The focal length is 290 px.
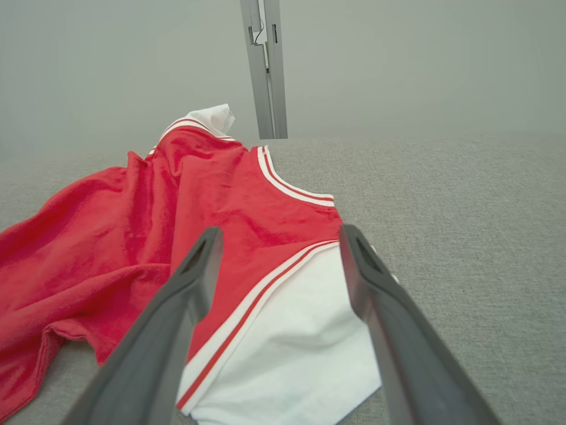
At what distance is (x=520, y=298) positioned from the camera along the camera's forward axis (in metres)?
0.192

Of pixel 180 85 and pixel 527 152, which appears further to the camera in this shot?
pixel 180 85

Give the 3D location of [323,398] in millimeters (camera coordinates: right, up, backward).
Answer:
(21, -99, -154)

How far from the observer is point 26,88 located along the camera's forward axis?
0.749m

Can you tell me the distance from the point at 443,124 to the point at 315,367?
2.284 feet

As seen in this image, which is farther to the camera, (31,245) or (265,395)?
(31,245)

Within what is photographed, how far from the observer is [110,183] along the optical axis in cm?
31.7

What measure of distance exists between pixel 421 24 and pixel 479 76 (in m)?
0.169

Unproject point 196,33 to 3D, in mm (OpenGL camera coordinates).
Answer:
(-193, 400, -633)

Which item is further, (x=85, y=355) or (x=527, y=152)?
(x=527, y=152)

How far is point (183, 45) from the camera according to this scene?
0.650 meters

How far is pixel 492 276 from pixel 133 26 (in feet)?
2.632

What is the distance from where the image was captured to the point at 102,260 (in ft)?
0.715

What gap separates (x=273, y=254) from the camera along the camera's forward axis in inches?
8.41

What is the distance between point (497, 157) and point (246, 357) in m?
0.358

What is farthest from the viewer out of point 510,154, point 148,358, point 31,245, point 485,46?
point 485,46

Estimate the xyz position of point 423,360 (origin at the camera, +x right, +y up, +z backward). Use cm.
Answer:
(3.0, -3.2, -6.3)

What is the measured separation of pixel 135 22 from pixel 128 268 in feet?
2.225

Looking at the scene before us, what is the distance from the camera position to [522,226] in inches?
9.65

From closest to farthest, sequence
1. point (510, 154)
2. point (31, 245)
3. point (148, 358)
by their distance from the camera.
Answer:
1. point (148, 358)
2. point (31, 245)
3. point (510, 154)

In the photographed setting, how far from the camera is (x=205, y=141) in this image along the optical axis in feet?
1.197

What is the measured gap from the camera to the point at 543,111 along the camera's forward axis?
0.642 metres

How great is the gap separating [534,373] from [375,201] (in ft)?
0.542
